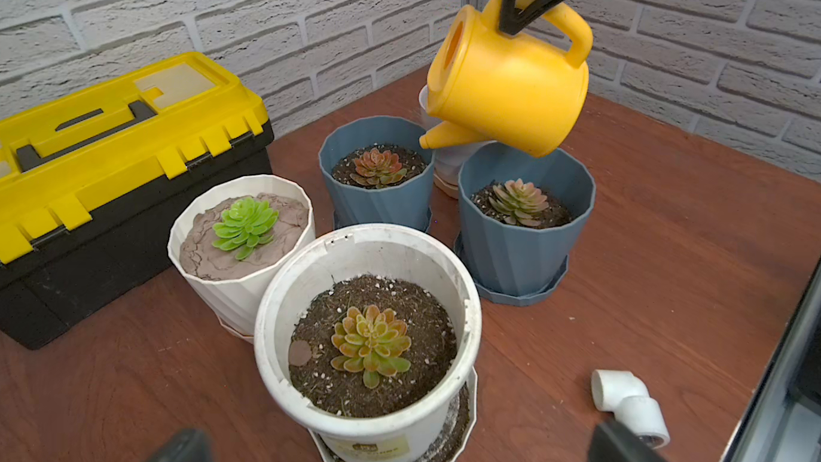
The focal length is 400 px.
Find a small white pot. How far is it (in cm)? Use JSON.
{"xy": [234, 296], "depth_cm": 36.5}
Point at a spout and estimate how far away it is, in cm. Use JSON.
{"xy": [449, 134], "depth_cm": 37.5}
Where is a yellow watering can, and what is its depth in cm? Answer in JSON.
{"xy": [505, 84], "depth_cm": 32.0}
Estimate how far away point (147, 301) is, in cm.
48.5
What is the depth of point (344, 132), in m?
0.517
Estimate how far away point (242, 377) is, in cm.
41.4
